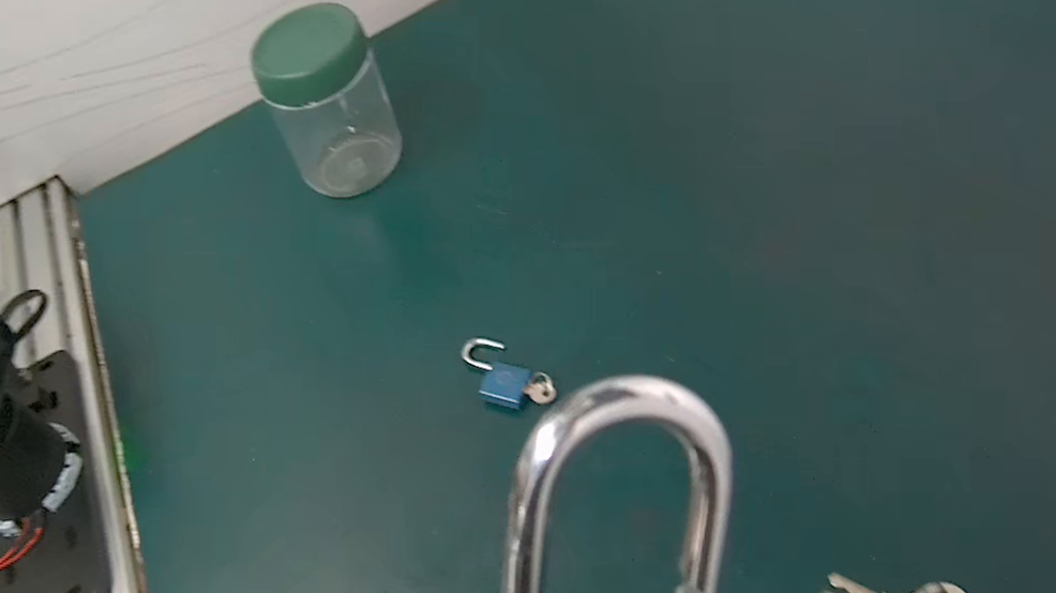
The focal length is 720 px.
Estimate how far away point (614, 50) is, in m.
0.588
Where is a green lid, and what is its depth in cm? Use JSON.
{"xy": [313, 45], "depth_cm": 49.1}
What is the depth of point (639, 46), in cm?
58.4
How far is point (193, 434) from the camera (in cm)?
47.5
